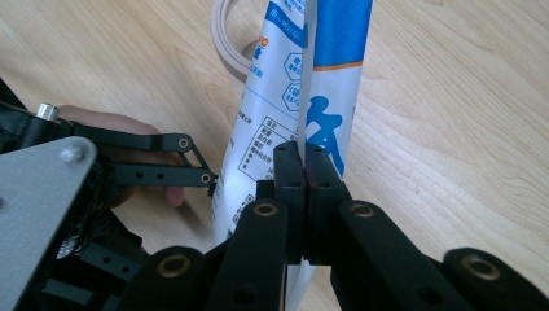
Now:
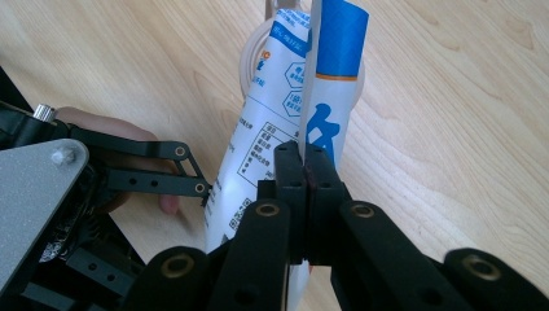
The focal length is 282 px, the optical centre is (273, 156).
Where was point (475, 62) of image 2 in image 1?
[461, 15]
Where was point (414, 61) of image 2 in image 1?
[398, 19]
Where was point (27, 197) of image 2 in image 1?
moved
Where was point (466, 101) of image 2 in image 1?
[455, 55]
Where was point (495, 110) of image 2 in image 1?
[485, 62]
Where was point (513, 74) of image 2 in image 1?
[502, 23]
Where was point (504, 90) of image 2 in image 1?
[493, 40]
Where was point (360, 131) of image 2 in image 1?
hidden
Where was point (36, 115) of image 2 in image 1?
moved
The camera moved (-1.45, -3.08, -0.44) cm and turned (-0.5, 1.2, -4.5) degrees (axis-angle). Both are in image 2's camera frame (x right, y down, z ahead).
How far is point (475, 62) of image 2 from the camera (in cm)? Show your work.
Same point in image 1: (461, 15)
Lens distortion: small
With the camera's turn undone = (461, 15) rotated by (0.5, -1.2, 4.5) degrees = (464, 29)
Disparity in y = 29 - 62 = -33 px
Pixels from centre = 29 - 156 = -127 px
Depth = (focal length * move down - pixels from centre * move ahead) / disparity = (282 * (-3.08) - (-127) * (-0.44)) / (-33) = (-868.56 - 55.88) / (-33) = -924.44 / (-33) = 28.0 cm
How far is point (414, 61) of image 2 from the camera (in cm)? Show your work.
Same point in image 1: (398, 19)
Lens distortion: small
With the camera's turn undone = (398, 19) rotated by (0.5, -1.2, 4.5) degrees = (402, 27)
Disparity in y = 27 - 61 = -34 px
Pixels from centre = 27 - 156 = -129 px
Depth = (focal length * move down - pixels from centre * move ahead) / disparity = (282 * (-3.08) - (-129) * (-0.44)) / (-34) = (-868.56 - 56.76) / (-34) = -925.32 / (-34) = 27.2 cm
